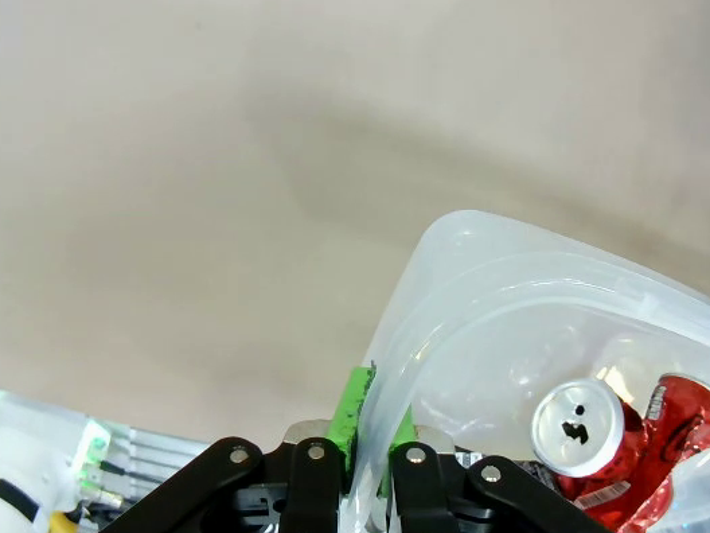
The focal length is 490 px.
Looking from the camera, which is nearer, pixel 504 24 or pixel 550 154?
pixel 504 24

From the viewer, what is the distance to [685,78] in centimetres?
32.6

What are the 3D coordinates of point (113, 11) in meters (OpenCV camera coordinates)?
(-0.158, -0.170, 0.265)

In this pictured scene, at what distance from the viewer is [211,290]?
35.2 centimetres

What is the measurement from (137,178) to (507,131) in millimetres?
263

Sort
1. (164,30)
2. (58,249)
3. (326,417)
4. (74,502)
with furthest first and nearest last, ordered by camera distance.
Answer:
(74,502) → (326,417) → (58,249) → (164,30)

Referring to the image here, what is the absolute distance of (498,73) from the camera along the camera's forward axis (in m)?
0.314

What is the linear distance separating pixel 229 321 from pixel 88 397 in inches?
6.28

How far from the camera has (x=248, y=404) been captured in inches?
15.65

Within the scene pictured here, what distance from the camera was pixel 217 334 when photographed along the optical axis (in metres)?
0.367

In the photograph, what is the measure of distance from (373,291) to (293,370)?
0.094m

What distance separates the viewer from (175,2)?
26.9 centimetres

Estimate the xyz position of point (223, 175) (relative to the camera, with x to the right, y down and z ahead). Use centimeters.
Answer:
(-8.9, -6.2, 32.0)

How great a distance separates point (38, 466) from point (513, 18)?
0.616m

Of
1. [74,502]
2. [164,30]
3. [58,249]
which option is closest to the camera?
[164,30]

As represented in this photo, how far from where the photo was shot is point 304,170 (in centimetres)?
32.6

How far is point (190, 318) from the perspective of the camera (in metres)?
0.359

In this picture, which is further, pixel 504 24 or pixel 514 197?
pixel 514 197

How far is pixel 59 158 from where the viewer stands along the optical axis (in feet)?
0.975

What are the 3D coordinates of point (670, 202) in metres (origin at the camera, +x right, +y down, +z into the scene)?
(0.282, -0.059, 0.370)

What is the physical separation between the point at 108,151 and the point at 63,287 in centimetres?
11.7

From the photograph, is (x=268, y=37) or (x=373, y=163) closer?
(x=268, y=37)

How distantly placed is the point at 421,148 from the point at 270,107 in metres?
0.106
